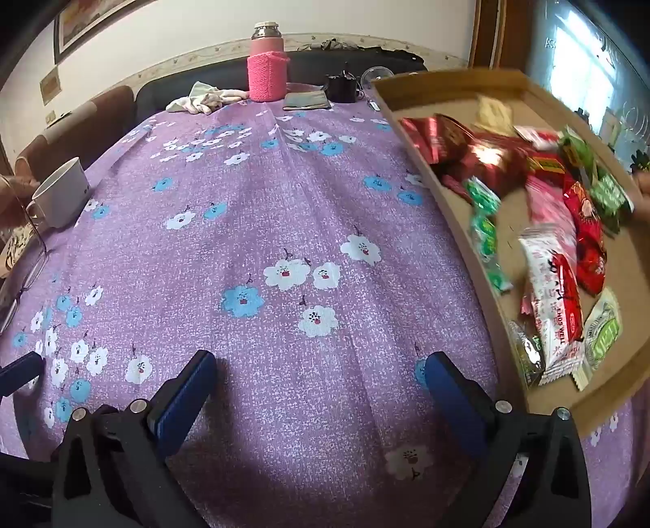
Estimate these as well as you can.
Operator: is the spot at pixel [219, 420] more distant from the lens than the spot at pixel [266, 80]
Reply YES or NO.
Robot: NO.
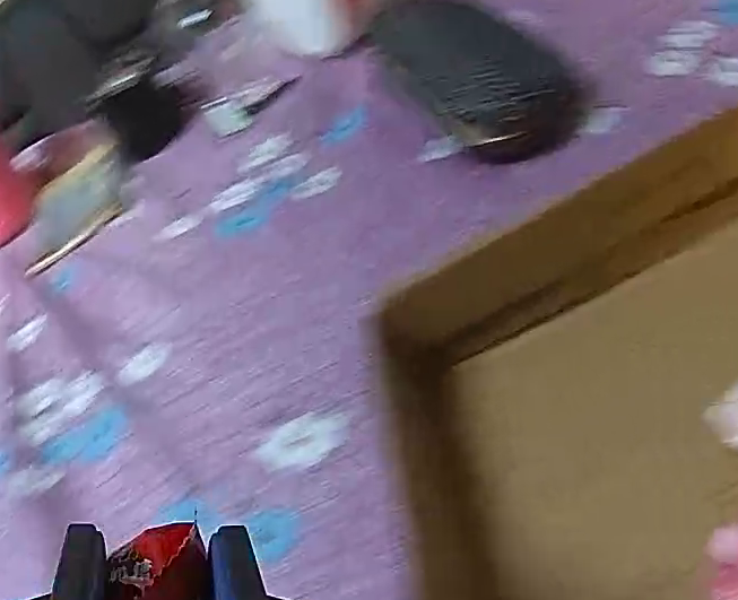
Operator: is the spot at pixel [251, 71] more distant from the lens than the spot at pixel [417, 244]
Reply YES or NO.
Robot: YES.
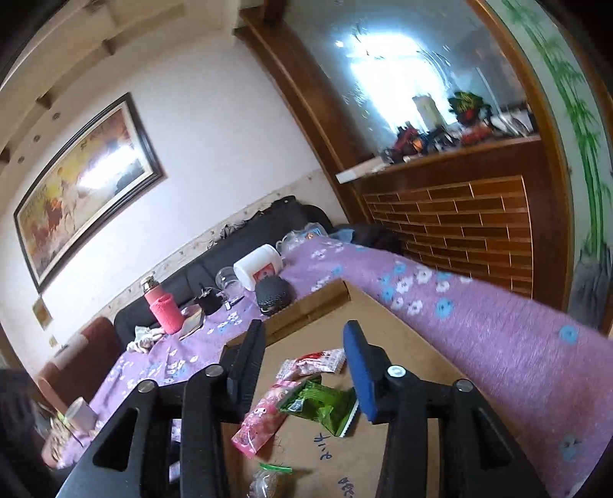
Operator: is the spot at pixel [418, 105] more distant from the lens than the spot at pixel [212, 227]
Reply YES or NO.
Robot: NO.
